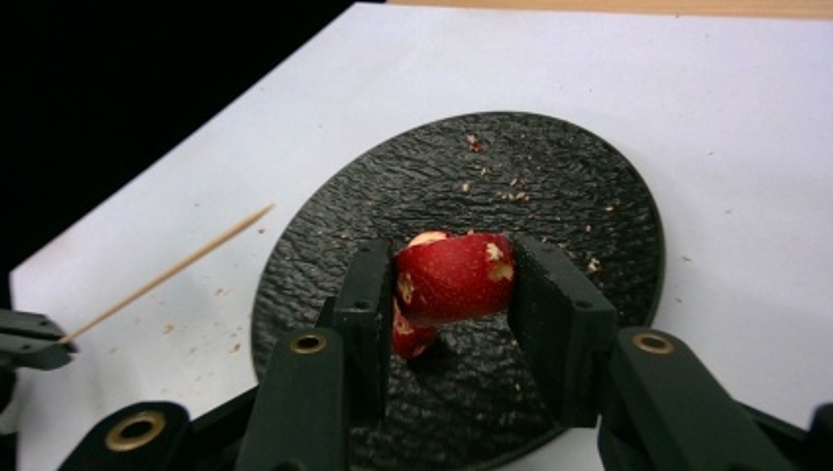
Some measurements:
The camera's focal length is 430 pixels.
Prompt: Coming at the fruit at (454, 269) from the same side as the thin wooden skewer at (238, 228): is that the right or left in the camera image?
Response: left

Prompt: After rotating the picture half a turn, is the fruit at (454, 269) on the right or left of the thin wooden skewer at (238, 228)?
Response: left

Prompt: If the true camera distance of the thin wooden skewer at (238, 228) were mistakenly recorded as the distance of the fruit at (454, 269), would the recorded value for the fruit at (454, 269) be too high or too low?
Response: too high

